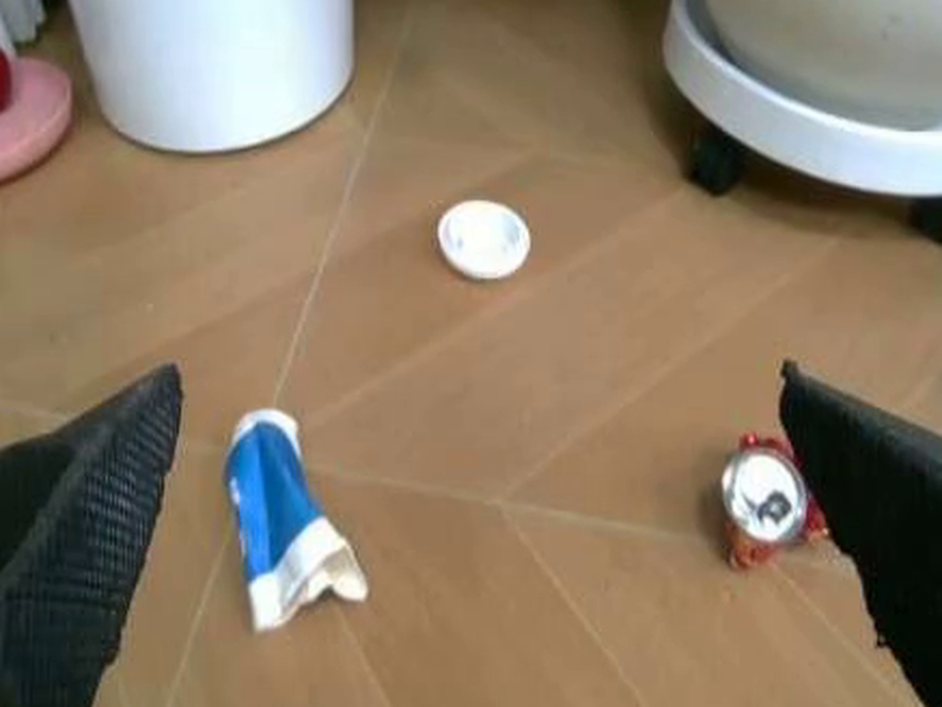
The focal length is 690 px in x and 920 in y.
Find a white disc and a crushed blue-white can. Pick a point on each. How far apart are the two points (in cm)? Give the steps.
White disc: pixel (481, 240), depth: about 70.4 cm
Crushed blue-white can: pixel (285, 544), depth: about 47.5 cm
Difference in the image plane: about 24.9 cm
Depth difference = 70.4 - 47.5 = 22.9 cm
Total distance = sqrt(difference in the image plane^2 + depth difference^2) = sqrt(24.9^2 + 22.9^2) = 33.8 cm
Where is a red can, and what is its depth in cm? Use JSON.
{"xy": [766, 494], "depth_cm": 48.2}
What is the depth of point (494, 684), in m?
0.463
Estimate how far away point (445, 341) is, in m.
0.646
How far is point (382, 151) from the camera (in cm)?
82.5
